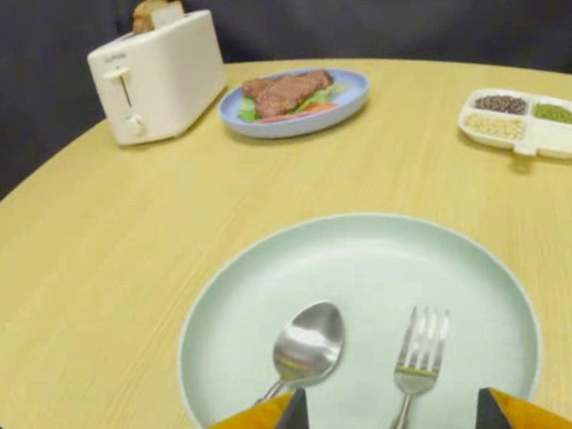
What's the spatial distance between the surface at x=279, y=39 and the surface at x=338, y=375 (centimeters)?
82.4 cm
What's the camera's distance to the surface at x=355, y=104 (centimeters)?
44.2 cm
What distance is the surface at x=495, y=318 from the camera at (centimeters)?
19.1 cm
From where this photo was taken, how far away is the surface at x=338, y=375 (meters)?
0.196 m
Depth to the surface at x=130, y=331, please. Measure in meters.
0.255 m
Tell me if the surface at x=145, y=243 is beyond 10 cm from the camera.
yes
